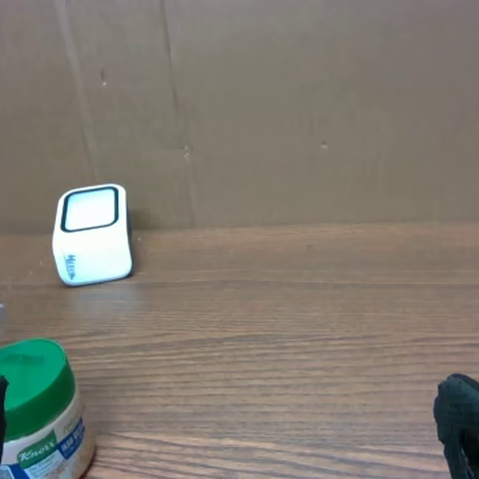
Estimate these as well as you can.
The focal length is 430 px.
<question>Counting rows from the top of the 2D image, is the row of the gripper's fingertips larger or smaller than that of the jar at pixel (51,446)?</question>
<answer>The row number is smaller for the gripper's fingertips.</answer>
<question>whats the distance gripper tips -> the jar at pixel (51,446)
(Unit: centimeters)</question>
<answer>Close to 21.6 centimetres.</answer>
